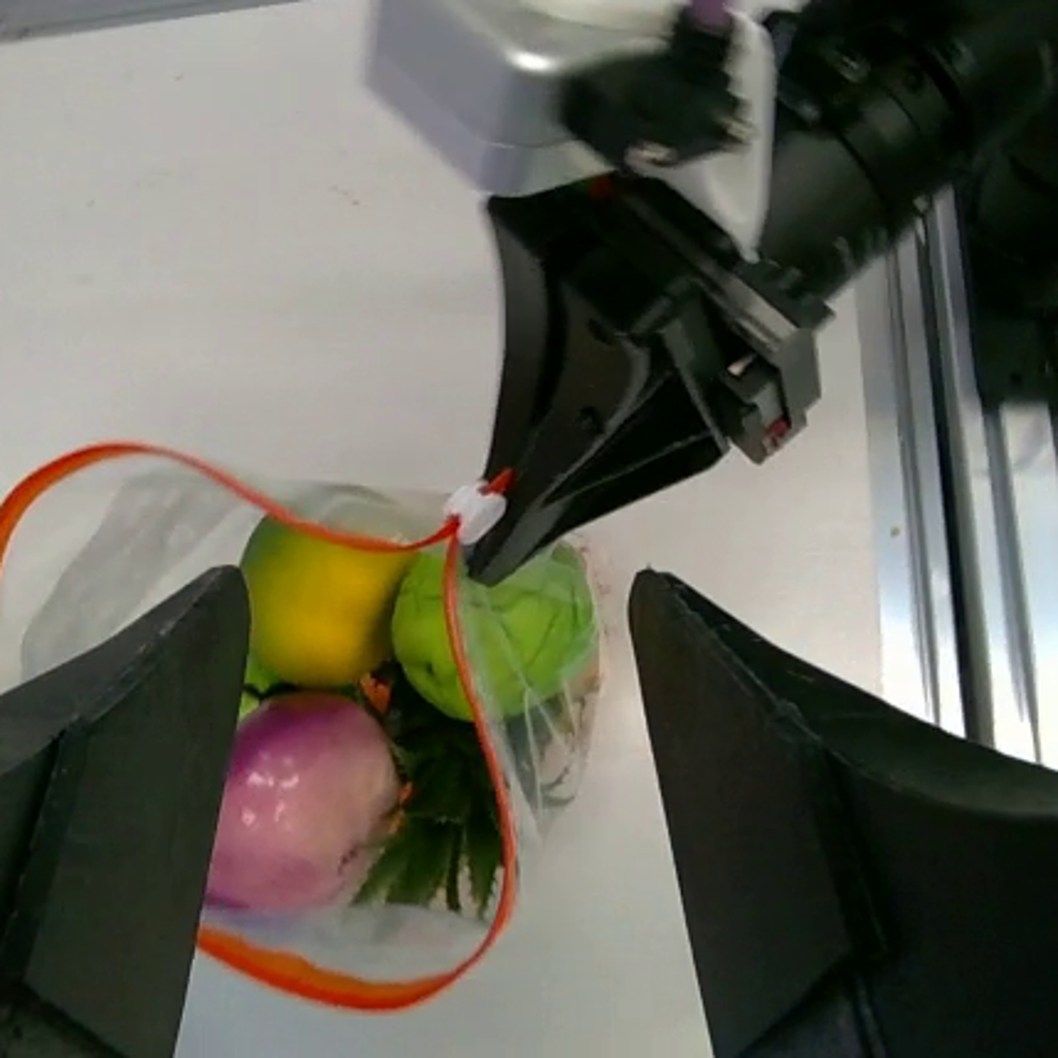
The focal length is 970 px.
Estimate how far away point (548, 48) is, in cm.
13.4
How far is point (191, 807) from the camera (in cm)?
11.6
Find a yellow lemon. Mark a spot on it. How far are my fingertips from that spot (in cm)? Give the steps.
Where the fingertips would meet: pixel (447, 600), depth ≈ 14.9 cm
Yellow lemon: pixel (321, 595), depth ≈ 32.1 cm
Ahead = object depth - fingertip depth = 32.1 - 14.9 = 17.2 cm
Right of the fingertips ≈ -4.4 cm
Down from the fingertips ≈ 2.1 cm
Straight-line distance = √(ahead² + right² + down²) = √(17.2² + (-4.4)² + 2.1²) = 17.9 cm
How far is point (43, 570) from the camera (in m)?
0.57
